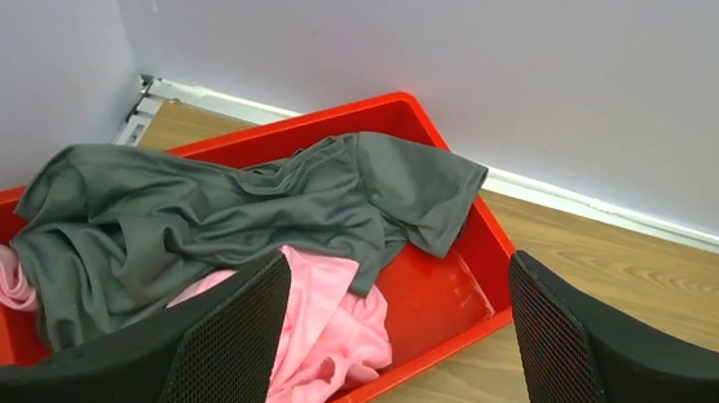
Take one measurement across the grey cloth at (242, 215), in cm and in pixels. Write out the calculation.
Actual size ≈ 41.7 cm
Endpoints: (19, 256), (485, 172)
Apparent size = √((485 - 19)² + (256 - 172)²) = 474 px
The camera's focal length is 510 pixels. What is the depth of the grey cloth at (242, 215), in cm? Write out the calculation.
Distance = focal length × actual size / apparent size = 510 × 41.7 / 474 = 44.9 cm
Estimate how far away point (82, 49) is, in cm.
50.8
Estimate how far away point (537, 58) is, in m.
0.527
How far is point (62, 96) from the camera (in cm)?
49.7
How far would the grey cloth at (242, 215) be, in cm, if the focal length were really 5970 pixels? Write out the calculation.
Distance = focal length × actual size / apparent size = 5970 × 41.7 / 474 = 525.2 cm
